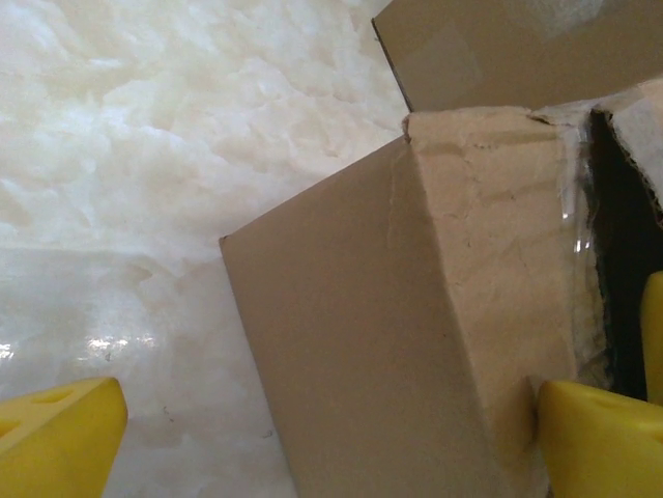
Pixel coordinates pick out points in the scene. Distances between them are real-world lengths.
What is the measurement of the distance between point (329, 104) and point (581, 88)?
153 millimetres

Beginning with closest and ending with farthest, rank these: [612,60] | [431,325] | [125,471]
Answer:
[431,325]
[125,471]
[612,60]

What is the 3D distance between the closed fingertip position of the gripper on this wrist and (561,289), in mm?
67

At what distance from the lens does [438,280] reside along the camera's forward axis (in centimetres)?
8.8

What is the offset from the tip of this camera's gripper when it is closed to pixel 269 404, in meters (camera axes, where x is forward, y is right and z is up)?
(0.121, -0.030, -0.046)

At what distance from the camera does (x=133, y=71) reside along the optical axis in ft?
0.695

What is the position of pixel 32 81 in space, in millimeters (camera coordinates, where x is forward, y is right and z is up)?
(186, -135, 79)

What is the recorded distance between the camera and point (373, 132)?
30.1 cm

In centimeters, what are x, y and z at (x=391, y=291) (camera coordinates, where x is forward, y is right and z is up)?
(10.2, 1.7, -1.0)

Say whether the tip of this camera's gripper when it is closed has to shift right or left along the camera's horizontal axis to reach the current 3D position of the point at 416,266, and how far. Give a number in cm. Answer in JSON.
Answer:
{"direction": "right", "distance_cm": 2.0}

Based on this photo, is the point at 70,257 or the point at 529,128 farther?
the point at 70,257

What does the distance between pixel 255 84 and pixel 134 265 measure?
13.2 centimetres

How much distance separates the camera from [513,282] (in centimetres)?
9.7

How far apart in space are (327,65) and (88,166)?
6.83 inches

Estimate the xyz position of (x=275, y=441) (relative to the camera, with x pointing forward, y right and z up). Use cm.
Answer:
(22.3, -2.7, -10.4)

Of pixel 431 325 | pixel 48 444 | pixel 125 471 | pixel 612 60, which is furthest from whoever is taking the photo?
pixel 612 60

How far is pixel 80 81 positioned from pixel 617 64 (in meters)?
0.278

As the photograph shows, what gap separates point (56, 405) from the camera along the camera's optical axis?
76 millimetres

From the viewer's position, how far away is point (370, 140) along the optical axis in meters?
0.298

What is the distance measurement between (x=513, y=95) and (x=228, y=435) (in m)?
0.266

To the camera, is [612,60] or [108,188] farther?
[612,60]

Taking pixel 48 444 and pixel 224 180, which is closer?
pixel 48 444

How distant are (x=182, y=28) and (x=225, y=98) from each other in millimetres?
44

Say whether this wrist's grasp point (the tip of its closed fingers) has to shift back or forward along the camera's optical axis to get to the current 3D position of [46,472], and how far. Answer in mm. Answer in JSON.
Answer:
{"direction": "back", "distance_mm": 23}

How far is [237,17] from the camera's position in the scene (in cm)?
25.2

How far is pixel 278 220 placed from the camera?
0.496ft

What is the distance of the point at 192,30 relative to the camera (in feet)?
0.767
